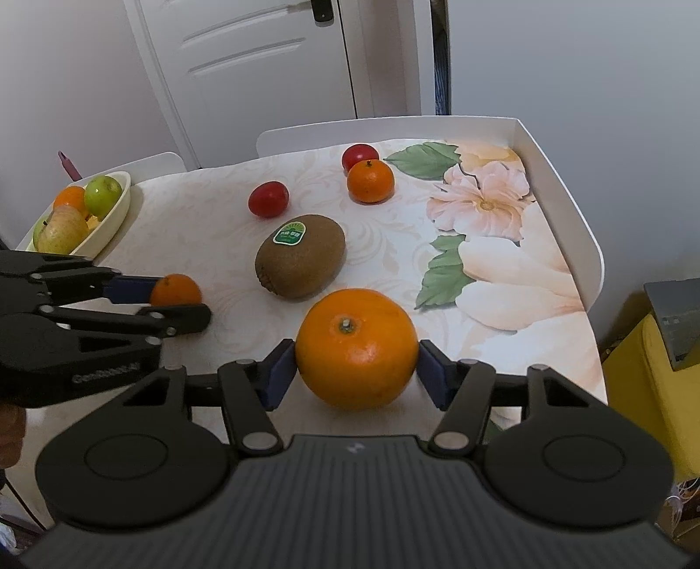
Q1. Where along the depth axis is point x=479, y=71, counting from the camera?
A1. approximately 30.2 centimeters

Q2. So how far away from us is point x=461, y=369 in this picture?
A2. approximately 9.7 centimeters

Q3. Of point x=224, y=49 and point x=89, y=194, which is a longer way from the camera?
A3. point x=224, y=49

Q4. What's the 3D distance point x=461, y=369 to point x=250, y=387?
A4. approximately 6.4 centimeters

